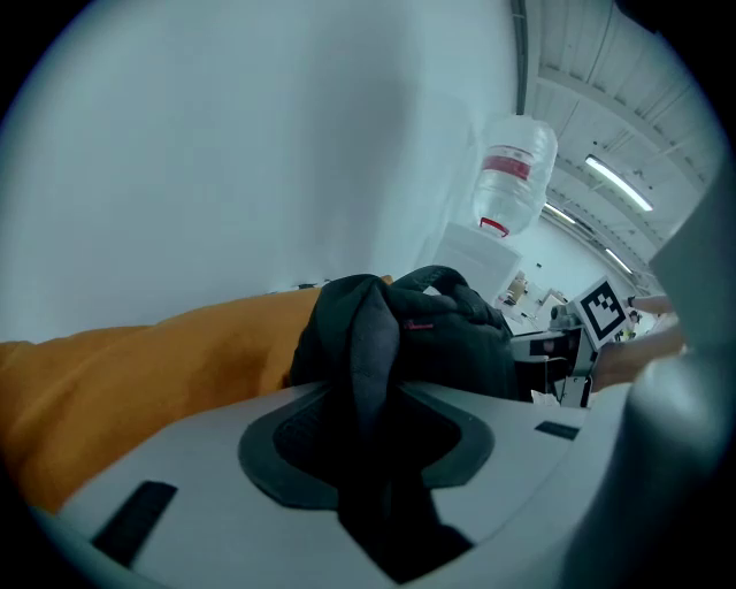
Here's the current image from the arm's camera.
depth to point <490, 219>:
47.1 centimetres
measured depth of point <462, 143>:
42.2 centimetres
point <483, 238> depth (from camera):
47.6 centimetres
which nearer point <431, 246> vs point <498, 216>:
point <498, 216>
distance from camera to point <511, 188>:
38.8 centimetres
point-to-point distance point <431, 246>–point <483, 238>:
19.4 centimetres
